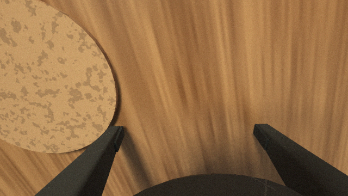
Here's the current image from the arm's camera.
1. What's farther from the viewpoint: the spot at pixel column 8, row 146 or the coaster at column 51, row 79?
The spot at pixel column 8, row 146.
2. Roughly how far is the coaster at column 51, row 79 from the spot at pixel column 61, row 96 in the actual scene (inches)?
0.4 inches.
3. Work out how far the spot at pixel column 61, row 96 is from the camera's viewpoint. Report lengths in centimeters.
10.3 centimeters.
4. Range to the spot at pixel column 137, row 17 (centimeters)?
9.1 centimeters.
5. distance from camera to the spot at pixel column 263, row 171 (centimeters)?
13.5 centimeters.
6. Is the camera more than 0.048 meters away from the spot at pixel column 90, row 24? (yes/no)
Yes.
